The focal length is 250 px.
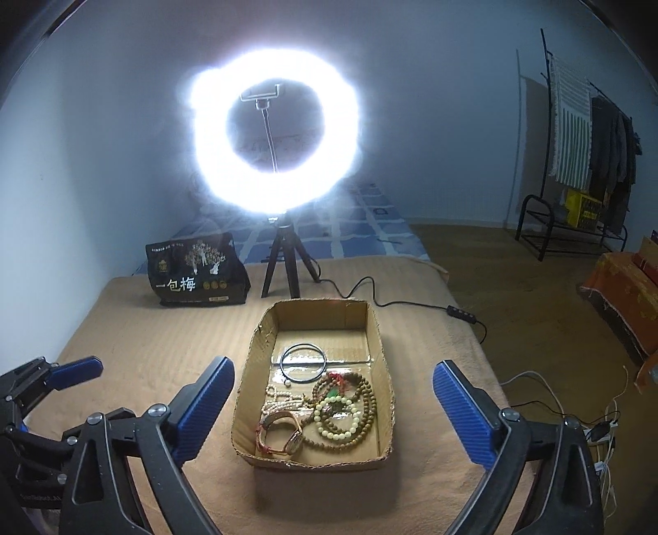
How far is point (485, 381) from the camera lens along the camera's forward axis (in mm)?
330

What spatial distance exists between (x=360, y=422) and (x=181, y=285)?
0.452 m

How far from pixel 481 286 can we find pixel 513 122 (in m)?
1.386

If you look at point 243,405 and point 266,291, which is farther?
point 266,291

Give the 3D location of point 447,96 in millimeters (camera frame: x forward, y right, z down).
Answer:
(1208, 779, -1270)

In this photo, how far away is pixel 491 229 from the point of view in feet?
5.486

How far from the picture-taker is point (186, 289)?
0.489 meters

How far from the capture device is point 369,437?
0.270 m

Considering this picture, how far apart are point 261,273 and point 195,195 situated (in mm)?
788

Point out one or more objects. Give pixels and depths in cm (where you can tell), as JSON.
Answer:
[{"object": "shallow brown cardboard box", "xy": [375, 346], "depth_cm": 35.8}, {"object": "tan-strapped watch", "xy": [284, 436]}, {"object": "thin black ring bangle", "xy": [303, 363]}, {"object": "pale bead bracelet", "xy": [338, 415]}]

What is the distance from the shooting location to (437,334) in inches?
16.44

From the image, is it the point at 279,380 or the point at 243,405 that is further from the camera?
the point at 279,380

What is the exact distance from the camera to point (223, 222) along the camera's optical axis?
1.008 meters

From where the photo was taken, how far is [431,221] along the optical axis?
1750 millimetres

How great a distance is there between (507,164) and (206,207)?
2075 millimetres

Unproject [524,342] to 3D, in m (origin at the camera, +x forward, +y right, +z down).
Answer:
(0.770, 0.765, 0.222)

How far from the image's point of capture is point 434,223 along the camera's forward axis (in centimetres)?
176.0
